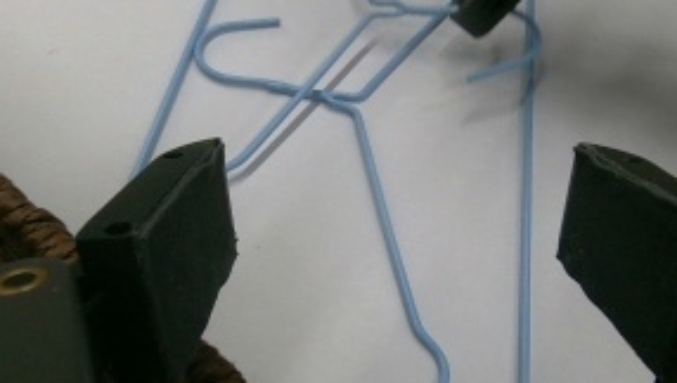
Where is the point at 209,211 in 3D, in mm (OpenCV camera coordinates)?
(-25, 4, 102)

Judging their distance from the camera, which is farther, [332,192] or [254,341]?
[332,192]

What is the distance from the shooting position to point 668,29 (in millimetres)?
362

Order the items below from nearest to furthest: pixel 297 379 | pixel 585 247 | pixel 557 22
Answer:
pixel 585 247, pixel 297 379, pixel 557 22

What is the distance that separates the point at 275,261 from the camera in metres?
0.24

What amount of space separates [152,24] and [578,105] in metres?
0.26

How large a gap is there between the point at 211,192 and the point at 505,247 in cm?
18.7

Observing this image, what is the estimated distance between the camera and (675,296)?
7.5 centimetres

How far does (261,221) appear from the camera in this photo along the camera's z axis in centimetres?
24.9

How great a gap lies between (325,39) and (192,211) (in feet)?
0.82

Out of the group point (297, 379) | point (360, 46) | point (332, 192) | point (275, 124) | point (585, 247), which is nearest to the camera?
point (585, 247)

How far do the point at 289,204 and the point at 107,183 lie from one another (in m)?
0.09

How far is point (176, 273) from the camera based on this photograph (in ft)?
0.28

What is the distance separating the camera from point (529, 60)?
33.0 cm

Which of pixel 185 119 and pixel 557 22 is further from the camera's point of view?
pixel 557 22

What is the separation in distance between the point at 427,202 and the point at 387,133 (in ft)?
0.16

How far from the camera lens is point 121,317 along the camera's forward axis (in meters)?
0.08

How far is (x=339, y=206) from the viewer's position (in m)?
0.26

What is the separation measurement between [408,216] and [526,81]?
13.2 cm

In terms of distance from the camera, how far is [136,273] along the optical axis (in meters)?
0.08

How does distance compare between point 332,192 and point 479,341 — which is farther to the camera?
point 332,192

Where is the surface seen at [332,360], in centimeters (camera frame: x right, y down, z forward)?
(-0.2, 7.2, 21.4)

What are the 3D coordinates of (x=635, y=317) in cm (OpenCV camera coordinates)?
(5.2, 2.2, 8.5)
